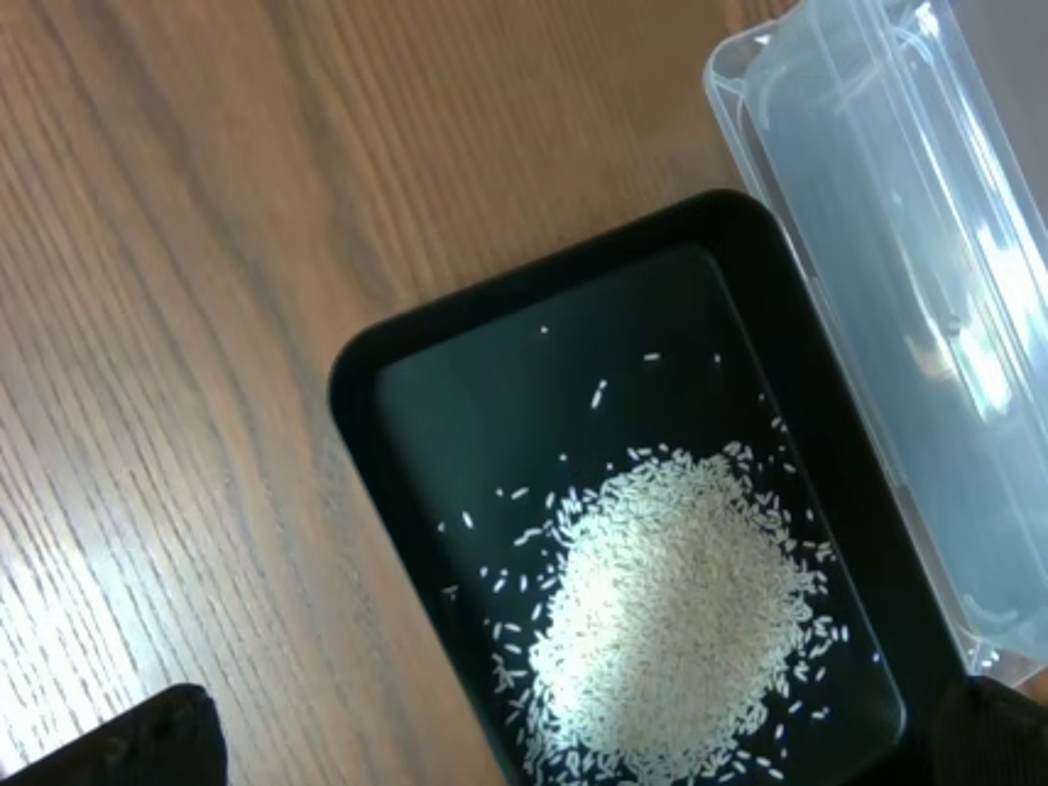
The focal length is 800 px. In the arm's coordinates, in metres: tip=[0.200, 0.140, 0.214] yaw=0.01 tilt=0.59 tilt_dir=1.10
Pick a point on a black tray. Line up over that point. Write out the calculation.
Black tray: at (466, 380)
Where the gripper would land: (405, 564)
Gap right in the image ≈ 0.023 m
Gap up in the image ≈ 0.071 m
Image right, in the arm's axes = (cos(yaw), sin(yaw)) = (cos(0.01), sin(0.01)) = (1.000, 0.010)
Image up, in the arm's axes = (-sin(yaw), cos(yaw)) = (-0.010, 1.000)
Move = gap right * image right + gap up * image up = 0.023 * (1.000, 0.010) + 0.071 * (-0.010, 1.000) = (0.022, 0.071) m
Goal = tip + move = (0.200, 0.140) + (0.022, 0.071) = (0.222, 0.211) m
Distance to move = sqrt(0.022^2 + 0.071^2) = 0.074 m
Lined up before moving (within 0.02 m)? 0.074 >= 0.02, so no
